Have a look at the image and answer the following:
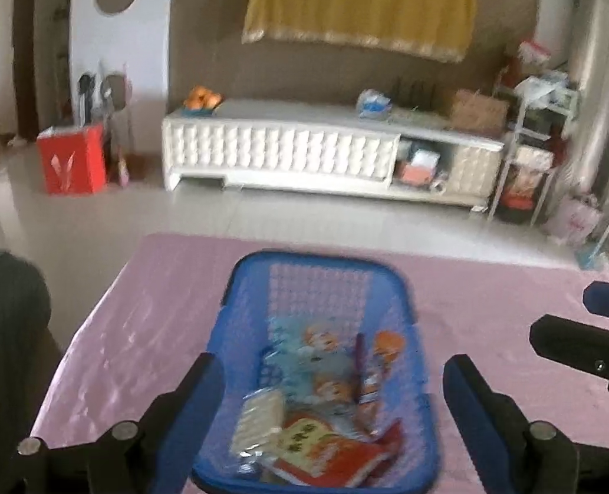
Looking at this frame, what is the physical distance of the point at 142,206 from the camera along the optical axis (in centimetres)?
158.5

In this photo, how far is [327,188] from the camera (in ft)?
5.66

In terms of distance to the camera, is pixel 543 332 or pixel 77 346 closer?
pixel 543 332

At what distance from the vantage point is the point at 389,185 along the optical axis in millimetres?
1724

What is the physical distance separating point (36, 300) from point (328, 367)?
1.980 feet

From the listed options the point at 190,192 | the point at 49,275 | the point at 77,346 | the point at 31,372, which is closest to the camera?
the point at 77,346

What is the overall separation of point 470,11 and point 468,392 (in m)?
2.00

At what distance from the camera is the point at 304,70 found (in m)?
1.73

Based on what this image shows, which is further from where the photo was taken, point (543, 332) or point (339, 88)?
point (339, 88)

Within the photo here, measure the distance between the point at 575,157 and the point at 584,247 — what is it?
19.68 inches

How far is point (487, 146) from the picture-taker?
156.9 centimetres

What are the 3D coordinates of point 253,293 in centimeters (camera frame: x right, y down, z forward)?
(-5.5, 5.0, 38.3)

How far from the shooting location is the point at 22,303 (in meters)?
0.53

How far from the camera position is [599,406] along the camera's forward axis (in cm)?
33.8

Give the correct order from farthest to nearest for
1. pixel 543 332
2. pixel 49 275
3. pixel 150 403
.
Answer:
1. pixel 49 275
2. pixel 150 403
3. pixel 543 332

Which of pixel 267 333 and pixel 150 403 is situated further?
pixel 267 333

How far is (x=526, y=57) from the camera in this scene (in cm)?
146.3

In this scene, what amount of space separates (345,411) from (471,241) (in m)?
1.43

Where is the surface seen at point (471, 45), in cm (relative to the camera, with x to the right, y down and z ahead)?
(87.8, -110.5, 157.9)

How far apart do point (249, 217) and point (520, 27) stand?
1.82 meters

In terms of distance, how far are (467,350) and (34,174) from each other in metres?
2.58

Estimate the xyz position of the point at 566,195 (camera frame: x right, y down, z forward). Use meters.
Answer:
(1.394, -0.292, 1.554)

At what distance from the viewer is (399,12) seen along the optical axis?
1472 mm
